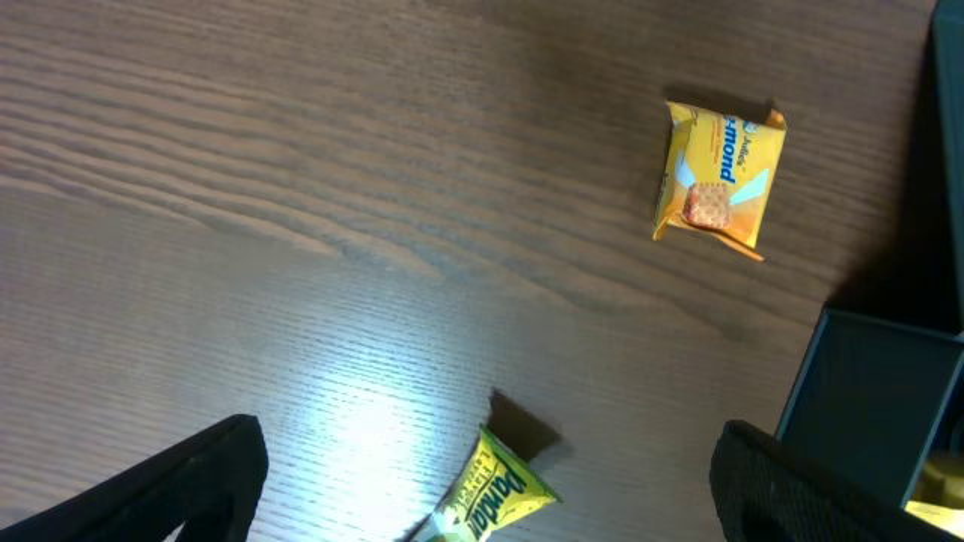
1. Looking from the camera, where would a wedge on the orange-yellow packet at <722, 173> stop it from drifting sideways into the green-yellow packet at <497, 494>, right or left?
left
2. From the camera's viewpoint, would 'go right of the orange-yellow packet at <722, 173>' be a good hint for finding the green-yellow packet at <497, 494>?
no
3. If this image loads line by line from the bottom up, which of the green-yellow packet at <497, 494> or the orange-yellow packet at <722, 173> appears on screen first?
the green-yellow packet
